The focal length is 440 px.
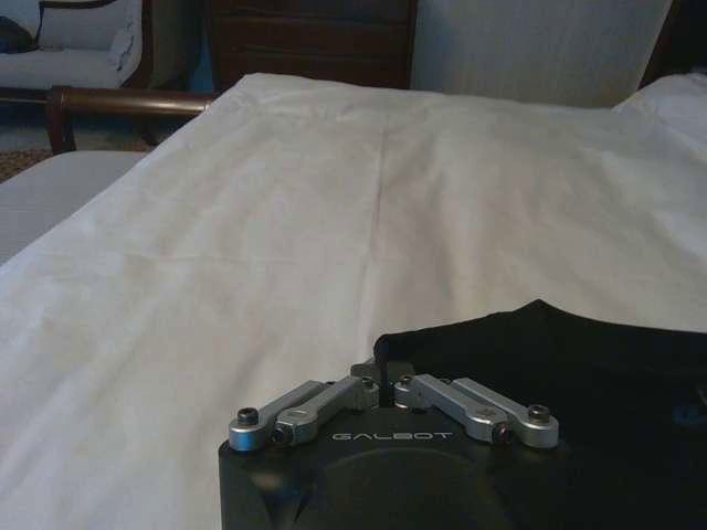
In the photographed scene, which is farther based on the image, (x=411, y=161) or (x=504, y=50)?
(x=504, y=50)

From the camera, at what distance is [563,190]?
24.18 inches

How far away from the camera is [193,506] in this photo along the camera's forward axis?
242mm

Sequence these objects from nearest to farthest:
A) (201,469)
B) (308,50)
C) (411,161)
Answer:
(201,469)
(411,161)
(308,50)

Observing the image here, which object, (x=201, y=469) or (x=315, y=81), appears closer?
(x=201, y=469)

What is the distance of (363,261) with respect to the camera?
44.0 centimetres

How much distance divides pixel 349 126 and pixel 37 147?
2353 millimetres

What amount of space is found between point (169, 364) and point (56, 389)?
0.07 meters

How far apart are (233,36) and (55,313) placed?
2.40 metres

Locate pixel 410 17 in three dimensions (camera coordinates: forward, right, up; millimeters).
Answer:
(2249, 285, 1328)

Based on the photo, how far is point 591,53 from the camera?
271.7cm

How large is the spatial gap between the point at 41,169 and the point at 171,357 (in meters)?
0.99

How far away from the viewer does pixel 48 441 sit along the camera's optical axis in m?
0.27

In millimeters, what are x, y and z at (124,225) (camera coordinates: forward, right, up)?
(506, -270, 54)

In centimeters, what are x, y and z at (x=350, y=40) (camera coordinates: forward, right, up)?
(232.0, -2.6, 124.2)

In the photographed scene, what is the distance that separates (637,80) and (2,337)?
3.47 m

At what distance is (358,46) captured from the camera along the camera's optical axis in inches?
91.90

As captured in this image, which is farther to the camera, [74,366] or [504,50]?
[504,50]

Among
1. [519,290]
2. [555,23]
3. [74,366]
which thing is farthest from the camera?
[555,23]

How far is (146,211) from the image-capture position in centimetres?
53.6

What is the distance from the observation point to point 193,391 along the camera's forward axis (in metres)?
0.31

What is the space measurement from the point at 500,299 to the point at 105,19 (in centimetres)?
320.1

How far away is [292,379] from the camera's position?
1.045 ft
